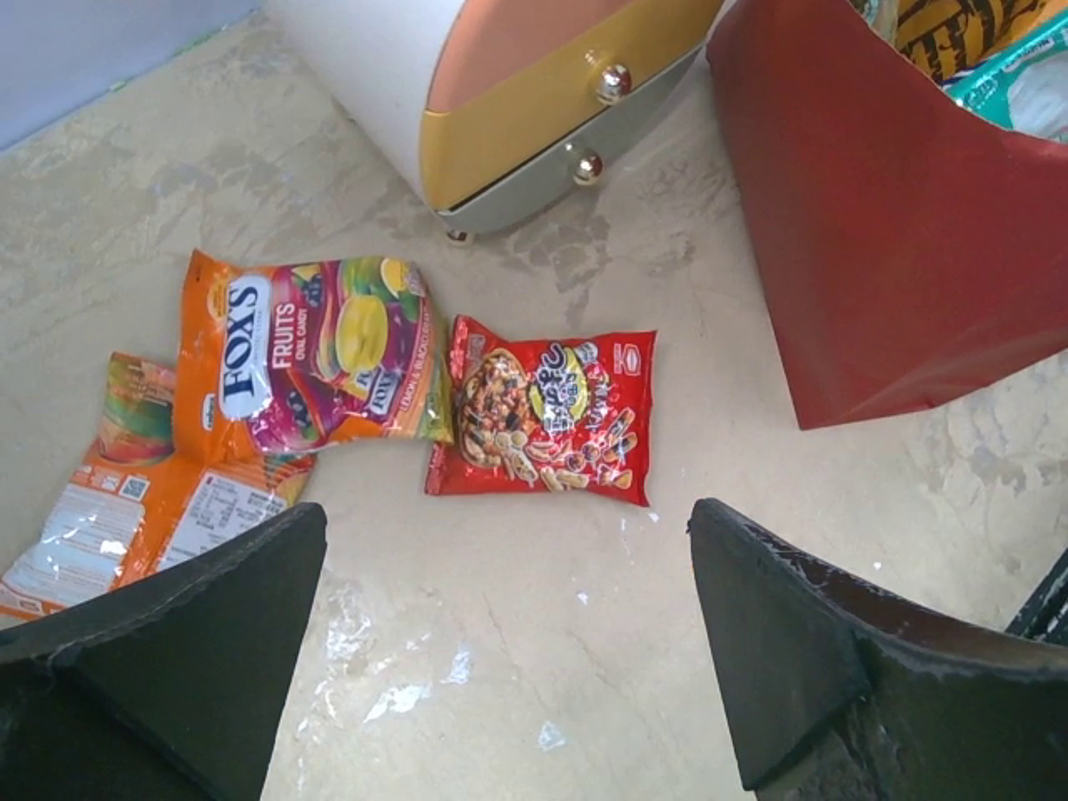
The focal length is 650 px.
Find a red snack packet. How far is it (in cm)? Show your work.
Location: (551, 409)
Endpoints: (456, 405), (650, 415)
Size in pixels = sqrt((650 - 456)**2 + (415 - 405)**2) = 194 px
Actual size ~ 12.4 cm
Distance from the camera = focal length * actual size / size in pixels = 650 * 12.4 / 194 = 41.5 cm
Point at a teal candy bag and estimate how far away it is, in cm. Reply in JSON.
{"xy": [1018, 90], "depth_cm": 32.1}
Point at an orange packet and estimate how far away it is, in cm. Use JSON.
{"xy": [142, 508], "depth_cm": 35.8}
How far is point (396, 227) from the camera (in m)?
0.46
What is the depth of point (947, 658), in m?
0.06
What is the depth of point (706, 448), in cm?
45.4
